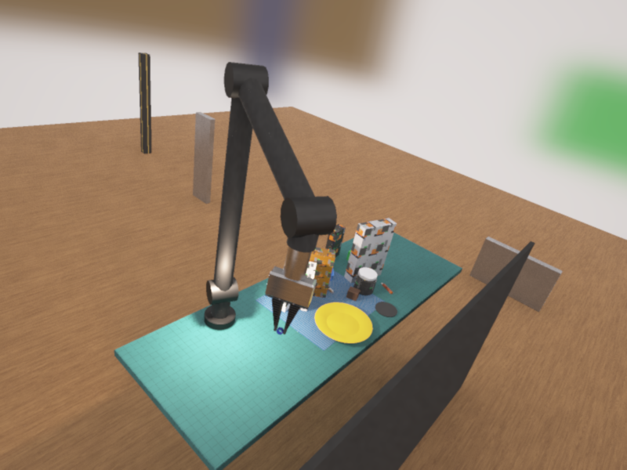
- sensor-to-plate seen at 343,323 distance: 1.6 m
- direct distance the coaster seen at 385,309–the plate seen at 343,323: 0.2 m
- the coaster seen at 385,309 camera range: 1.7 m
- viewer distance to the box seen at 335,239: 1.9 m
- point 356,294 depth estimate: 1.8 m
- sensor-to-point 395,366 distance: 2.4 m
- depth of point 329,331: 1.6 m
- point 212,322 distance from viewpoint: 1.5 m
